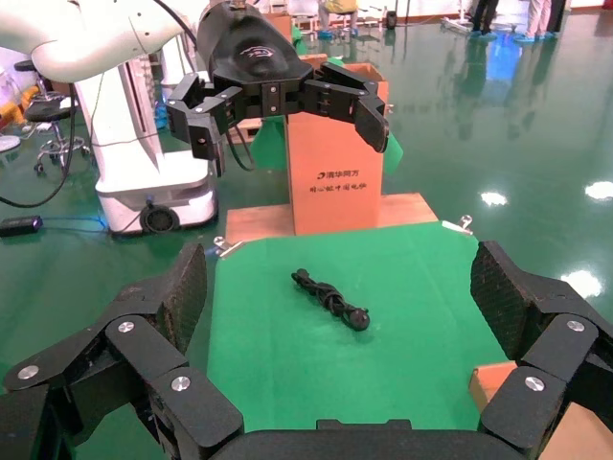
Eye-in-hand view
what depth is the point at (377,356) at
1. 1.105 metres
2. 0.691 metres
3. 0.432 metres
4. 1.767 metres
2

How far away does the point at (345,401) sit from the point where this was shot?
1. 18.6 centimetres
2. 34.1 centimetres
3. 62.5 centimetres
3

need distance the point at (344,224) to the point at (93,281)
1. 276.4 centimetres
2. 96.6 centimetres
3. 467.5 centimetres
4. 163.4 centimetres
2

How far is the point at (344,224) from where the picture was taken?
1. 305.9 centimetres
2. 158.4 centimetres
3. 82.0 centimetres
2

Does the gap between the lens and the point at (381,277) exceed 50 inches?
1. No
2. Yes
1

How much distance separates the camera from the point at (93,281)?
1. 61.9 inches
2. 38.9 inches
1

